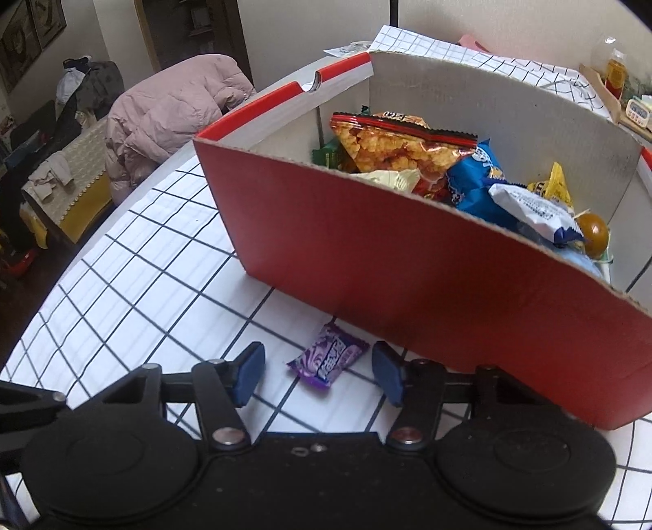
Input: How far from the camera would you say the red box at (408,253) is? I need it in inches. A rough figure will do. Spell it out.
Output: Four inches.
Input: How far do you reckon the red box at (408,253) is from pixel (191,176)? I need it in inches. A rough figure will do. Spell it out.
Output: Eleven inches.
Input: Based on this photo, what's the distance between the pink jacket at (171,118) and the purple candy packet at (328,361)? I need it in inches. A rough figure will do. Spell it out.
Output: Thirty-five inches.
